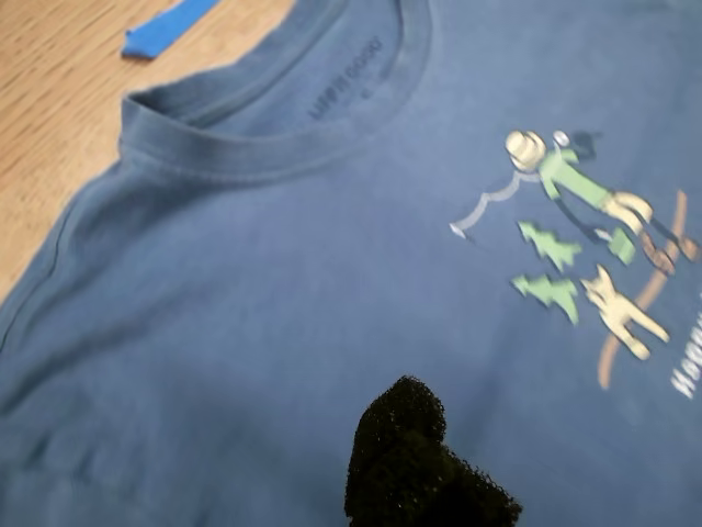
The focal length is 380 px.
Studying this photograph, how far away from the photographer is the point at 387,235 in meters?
0.178

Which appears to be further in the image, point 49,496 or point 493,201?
point 493,201

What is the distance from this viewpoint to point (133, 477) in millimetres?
140

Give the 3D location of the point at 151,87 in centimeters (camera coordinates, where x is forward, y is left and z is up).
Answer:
(17.6, 9.1, 8.0)

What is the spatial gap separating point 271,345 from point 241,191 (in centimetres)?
7.1

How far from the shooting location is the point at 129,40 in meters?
0.194

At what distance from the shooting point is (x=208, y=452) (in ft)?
0.475

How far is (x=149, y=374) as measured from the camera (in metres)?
0.151

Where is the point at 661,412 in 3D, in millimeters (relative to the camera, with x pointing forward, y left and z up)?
(165, -136, -66)

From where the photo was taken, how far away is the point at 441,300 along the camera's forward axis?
0.171 m

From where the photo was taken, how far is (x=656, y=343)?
175 millimetres

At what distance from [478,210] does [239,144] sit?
11.8 centimetres

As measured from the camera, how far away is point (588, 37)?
0.226 m

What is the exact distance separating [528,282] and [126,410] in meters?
0.178

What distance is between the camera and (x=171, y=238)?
167mm

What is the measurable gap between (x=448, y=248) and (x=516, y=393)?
2.71 inches

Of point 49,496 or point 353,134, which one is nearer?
point 49,496

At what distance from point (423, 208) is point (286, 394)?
104 mm

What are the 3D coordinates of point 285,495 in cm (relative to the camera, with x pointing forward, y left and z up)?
(14.3, 2.4, -8.8)

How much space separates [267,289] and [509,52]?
190 mm
